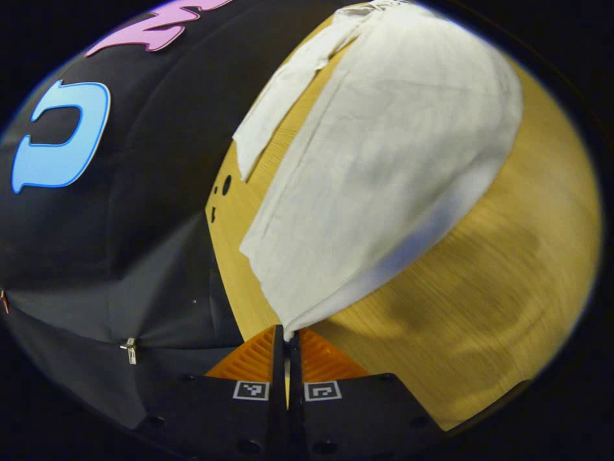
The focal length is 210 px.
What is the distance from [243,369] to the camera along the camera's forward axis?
74mm

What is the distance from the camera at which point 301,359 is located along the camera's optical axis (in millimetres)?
89

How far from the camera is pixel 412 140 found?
12.0 centimetres

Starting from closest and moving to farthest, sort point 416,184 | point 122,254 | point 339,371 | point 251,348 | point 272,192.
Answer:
point 339,371
point 251,348
point 416,184
point 272,192
point 122,254

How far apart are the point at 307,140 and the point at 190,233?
0.56m

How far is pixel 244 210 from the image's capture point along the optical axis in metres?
0.33

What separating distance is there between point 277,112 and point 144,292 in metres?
0.68

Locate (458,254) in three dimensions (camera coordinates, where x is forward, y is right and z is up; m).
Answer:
(0.094, 0.086, -0.015)

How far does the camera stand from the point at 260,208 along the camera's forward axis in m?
0.27

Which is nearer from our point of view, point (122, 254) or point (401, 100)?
point (401, 100)

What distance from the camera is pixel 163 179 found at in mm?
437

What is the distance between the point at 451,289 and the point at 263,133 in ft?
1.25

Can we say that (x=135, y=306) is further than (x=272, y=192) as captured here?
Yes

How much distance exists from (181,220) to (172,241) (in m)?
0.09

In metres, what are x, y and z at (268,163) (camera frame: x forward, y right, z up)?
(0.302, -0.059, 0.117)

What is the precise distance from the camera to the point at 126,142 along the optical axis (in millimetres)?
293

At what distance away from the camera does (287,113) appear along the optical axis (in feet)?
0.96
